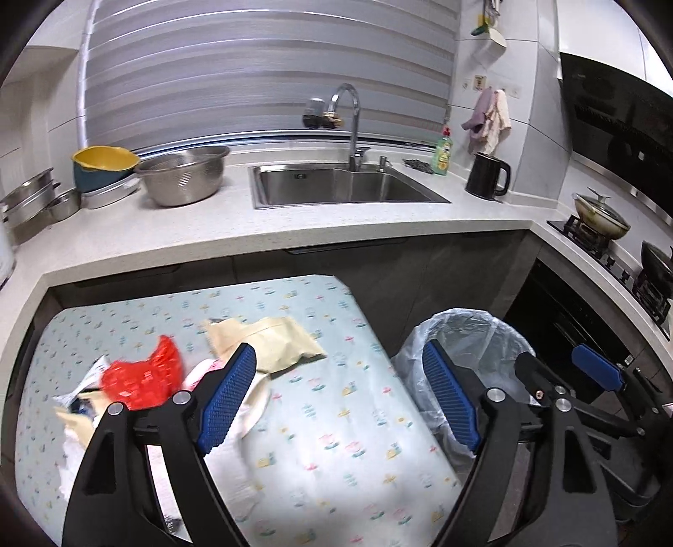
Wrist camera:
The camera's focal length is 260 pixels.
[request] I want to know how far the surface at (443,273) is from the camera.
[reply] 754 millimeters
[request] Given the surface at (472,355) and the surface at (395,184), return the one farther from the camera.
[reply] The surface at (395,184)
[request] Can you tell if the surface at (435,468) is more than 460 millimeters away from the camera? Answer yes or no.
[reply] No
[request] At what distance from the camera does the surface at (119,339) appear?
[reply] 302 millimeters
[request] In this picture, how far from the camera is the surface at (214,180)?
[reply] 583 millimeters
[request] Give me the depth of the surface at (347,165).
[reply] 968 millimeters
